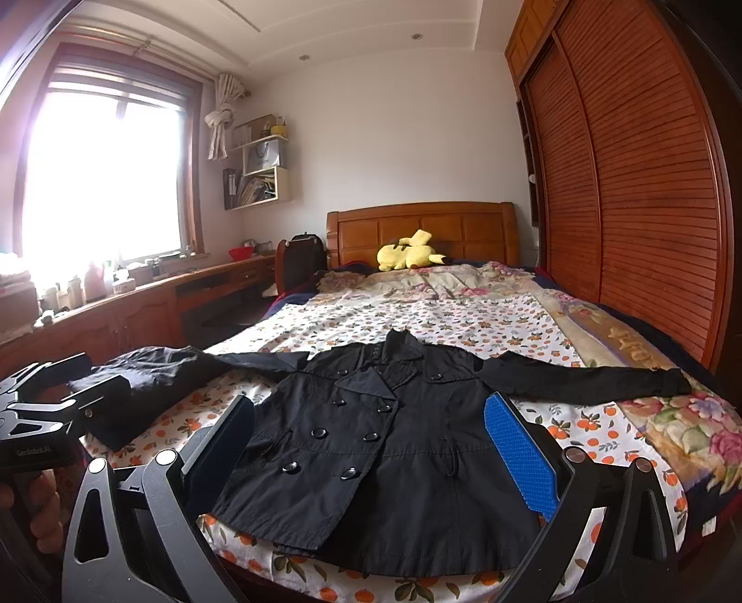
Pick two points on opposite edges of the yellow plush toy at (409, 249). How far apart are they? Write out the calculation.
Actual size ≈ 37.8 cm
Endpoints: (377, 256), (430, 246)
Size in pixels = sqrt((430 - 377)^2 + (256 - 246)^2) = 54 px
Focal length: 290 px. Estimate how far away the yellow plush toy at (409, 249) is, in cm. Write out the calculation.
Distance = focal length * actual size / size in pixels = 290 * 37.8 / 54 = 203.0 cm
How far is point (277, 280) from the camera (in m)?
1.57
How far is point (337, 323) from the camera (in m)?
1.09
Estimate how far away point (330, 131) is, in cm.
205.2
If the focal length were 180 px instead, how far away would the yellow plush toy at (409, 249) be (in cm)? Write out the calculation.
Distance = focal length * actual size / size in pixels = 180 * 37.8 / 54 = 126.0 cm
